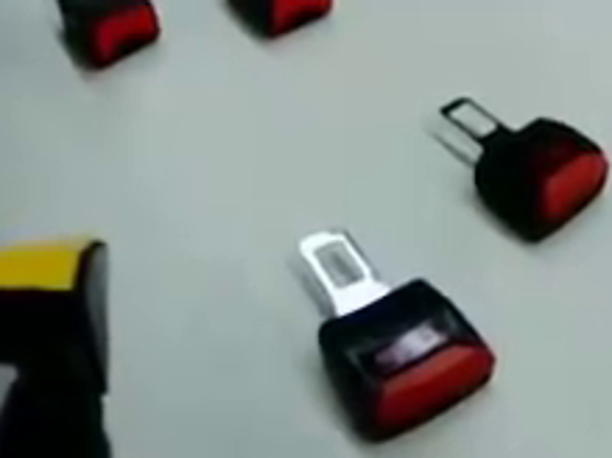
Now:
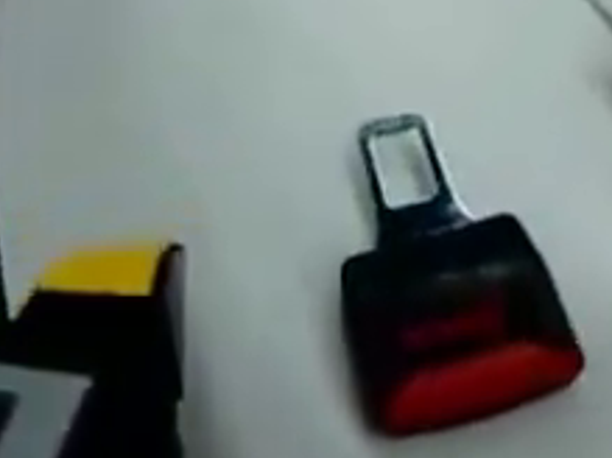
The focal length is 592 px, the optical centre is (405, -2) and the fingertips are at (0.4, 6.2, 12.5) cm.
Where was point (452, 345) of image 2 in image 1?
[407, 364]
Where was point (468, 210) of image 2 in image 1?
[390, 282]
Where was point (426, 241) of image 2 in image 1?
[369, 305]
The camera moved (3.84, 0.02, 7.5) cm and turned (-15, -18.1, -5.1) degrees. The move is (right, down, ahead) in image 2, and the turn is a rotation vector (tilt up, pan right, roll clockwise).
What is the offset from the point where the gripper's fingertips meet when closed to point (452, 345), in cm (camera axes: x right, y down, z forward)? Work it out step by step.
In image 1: (407, 364)
Lens distortion: too large to triangulate
Depth by eye ≈ 11.0 cm
Right of the camera ≈ 1.0 cm
Down from the camera ≈ 7.4 cm
From the fingertips = (right, down, depth) - fingertips = (1.0, 7.4, 11.0) - (0.4, 6.2, 12.5) = (0.6, 1.2, -1.5) cm
Between the fingers? maybe
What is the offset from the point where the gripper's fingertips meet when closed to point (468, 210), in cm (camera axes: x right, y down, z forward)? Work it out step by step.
In image 1: (390, 282)
Lens distortion: too large to triangulate
Depth by eye ≈ 16.2 cm
Right of the camera ≈ 1.8 cm
Down from the camera ≈ 6.1 cm
From the fingertips = (right, down, depth) - fingertips = (1.8, 6.1, 16.2) - (0.4, 6.2, 12.5) = (1.4, -0.1, 3.7) cm
Between the fingers? no
